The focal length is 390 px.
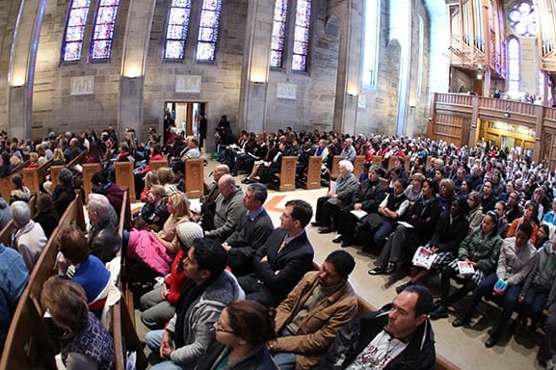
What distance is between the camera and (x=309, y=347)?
2.58 m

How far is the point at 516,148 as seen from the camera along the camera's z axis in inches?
649

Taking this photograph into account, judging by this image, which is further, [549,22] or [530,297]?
[549,22]

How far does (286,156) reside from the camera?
922cm

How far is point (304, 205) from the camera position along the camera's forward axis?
3278 millimetres

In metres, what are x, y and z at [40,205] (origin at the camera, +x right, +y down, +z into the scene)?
(-2.71, 0.23, 4.61)

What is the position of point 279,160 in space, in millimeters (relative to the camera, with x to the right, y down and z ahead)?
(53, -598, 9489)

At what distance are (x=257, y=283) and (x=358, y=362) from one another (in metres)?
1.38

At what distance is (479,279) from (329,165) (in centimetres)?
644

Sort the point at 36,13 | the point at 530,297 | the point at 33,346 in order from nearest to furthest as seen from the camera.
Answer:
the point at 33,346
the point at 530,297
the point at 36,13

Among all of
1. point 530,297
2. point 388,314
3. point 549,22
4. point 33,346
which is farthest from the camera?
point 549,22

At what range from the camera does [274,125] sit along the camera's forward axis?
16.9 metres

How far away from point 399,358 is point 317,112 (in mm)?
16596

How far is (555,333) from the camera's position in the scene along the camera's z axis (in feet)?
11.7

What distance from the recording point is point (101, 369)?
214cm

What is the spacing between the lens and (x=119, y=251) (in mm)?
3753

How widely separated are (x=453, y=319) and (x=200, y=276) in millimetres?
3029

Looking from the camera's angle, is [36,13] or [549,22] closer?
[36,13]

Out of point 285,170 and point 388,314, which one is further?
point 285,170

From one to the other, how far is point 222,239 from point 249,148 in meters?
7.10

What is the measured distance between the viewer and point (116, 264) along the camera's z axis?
3465 millimetres

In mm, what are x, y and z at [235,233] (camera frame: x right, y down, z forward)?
(-444, 511, 4166)

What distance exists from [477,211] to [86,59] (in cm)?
1379
